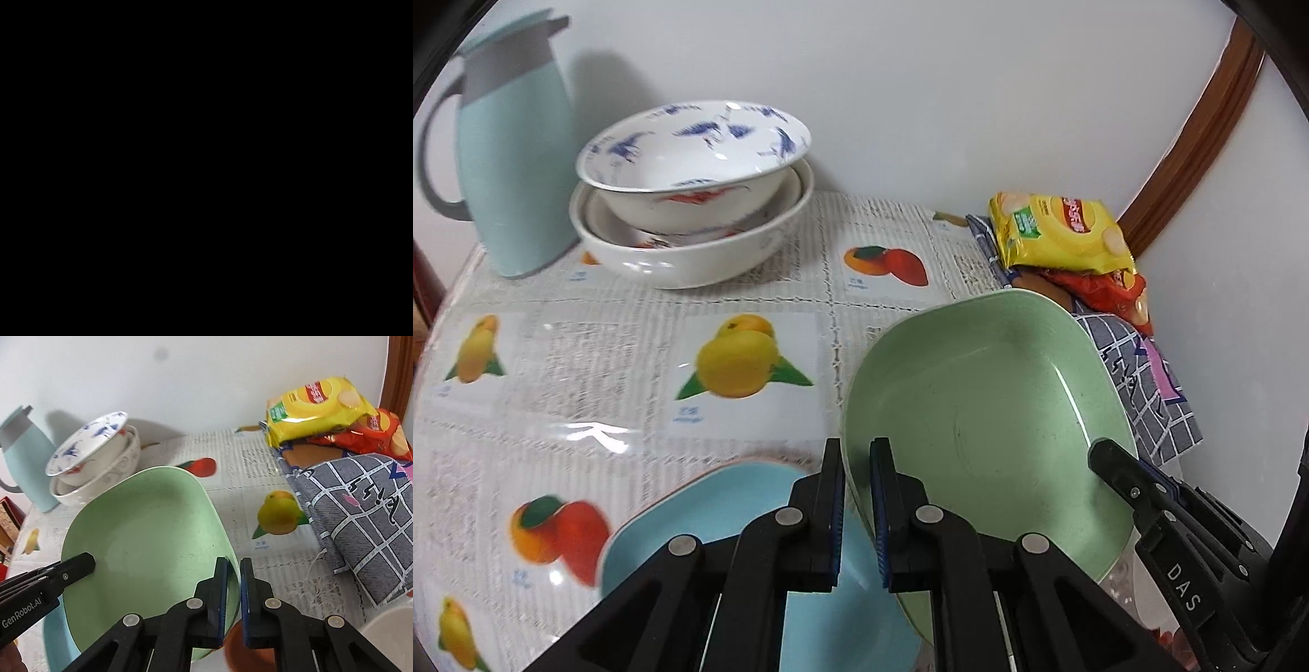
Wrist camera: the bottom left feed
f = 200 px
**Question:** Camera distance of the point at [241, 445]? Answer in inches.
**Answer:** 14.1 in

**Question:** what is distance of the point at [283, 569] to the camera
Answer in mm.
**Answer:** 201 mm

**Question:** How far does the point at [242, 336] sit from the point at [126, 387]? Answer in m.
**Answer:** 0.245 m

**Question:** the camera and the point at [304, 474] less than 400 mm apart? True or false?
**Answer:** true

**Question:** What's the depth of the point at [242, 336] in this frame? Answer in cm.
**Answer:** 27.8 cm

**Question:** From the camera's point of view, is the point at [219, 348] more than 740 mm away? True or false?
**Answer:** false

